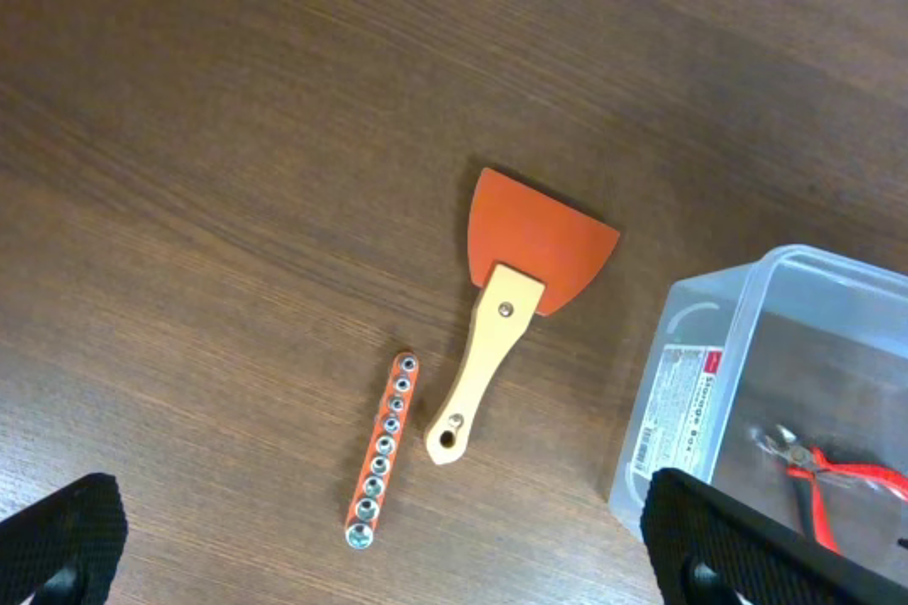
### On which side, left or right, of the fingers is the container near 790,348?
right

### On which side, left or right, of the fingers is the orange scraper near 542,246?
right

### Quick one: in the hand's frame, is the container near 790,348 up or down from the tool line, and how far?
down 11.7 cm

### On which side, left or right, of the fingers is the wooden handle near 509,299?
right

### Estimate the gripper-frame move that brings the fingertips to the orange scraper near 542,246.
right 9.8 cm / down 4.8 cm / forward 26.0 cm

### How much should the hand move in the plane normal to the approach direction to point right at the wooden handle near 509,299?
right 7.6 cm / down 7.6 cm

